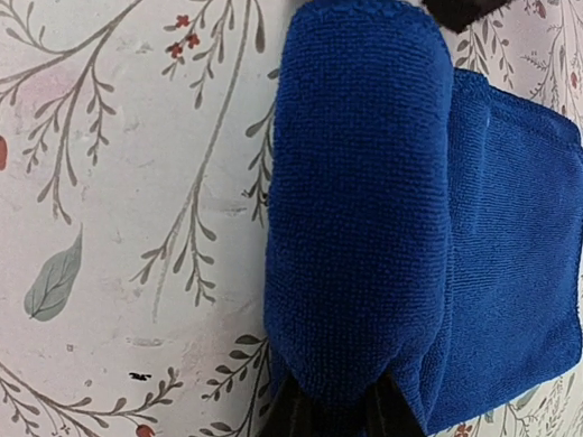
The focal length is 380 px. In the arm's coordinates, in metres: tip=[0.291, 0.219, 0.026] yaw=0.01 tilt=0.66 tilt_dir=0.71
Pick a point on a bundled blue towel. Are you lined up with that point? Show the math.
Bundled blue towel: at (427, 192)
Where the gripper would land, going straight down: (303, 344)
Offset right in the picture ≈ 0.009 m
Offset up in the picture ≈ 0.049 m
Picture right, in the arm's axes = (cos(yaw), sin(yaw)) = (cos(0.01), sin(0.01)) = (1.000, 0.010)
Picture up, in the arm's axes = (-sin(yaw), cos(yaw)) = (-0.010, 1.000)
Move = offset right * picture right + offset up * picture up = 0.009 * (1.000, 0.010) + 0.049 * (-0.010, 1.000) = (0.009, 0.049) m
Goal = tip + move = (0.291, 0.219) + (0.009, 0.049) = (0.300, 0.268) m
Length of the move = sqrt(0.009^2 + 0.049^2) = 0.050 m
Lined up (within 0.02 m)? 0.050 >= 0.02, so no
